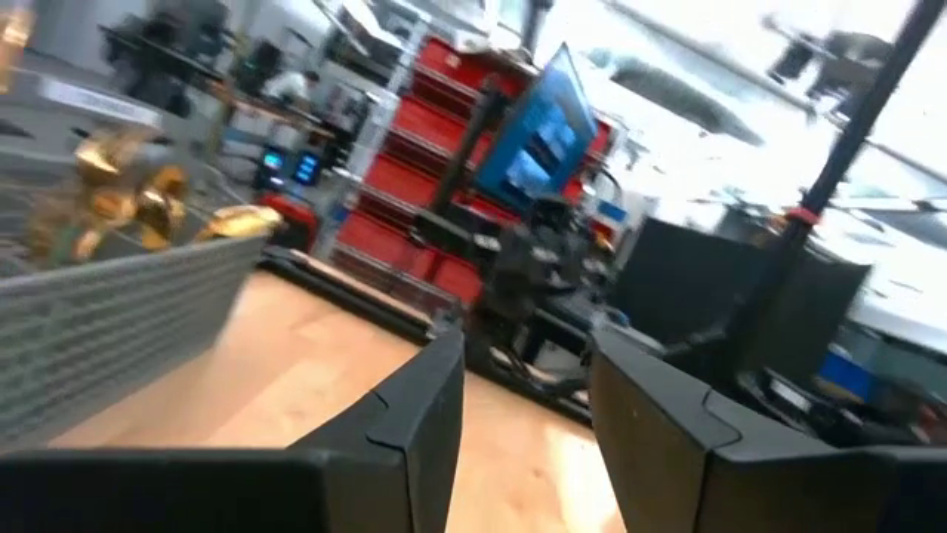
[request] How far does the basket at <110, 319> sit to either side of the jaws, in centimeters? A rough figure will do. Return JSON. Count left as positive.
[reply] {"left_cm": 24}
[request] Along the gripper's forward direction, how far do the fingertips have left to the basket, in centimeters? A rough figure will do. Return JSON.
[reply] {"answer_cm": 17}
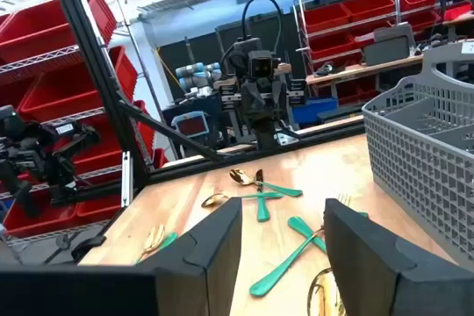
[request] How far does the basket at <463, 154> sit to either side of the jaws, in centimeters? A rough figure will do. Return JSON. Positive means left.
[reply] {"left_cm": -16}
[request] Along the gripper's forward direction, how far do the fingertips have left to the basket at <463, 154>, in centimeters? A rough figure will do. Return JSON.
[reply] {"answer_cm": 13}
